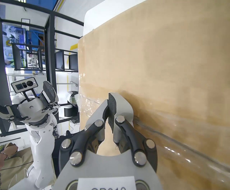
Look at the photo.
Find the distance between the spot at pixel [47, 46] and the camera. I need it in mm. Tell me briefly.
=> The spot at pixel [47, 46] sits 725 mm from the camera.
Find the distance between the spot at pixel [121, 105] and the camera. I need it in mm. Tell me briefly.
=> The spot at pixel [121, 105] sits 94 mm from the camera.
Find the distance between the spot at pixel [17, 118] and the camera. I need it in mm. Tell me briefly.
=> The spot at pixel [17, 118] sits 188 mm from the camera.
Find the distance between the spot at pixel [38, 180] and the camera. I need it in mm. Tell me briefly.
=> The spot at pixel [38, 180] sits 363 mm from the camera.
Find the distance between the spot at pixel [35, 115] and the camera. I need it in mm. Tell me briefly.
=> The spot at pixel [35, 115] sits 229 mm from the camera.
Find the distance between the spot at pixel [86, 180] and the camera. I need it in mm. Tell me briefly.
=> The spot at pixel [86, 180] sits 48 mm from the camera.
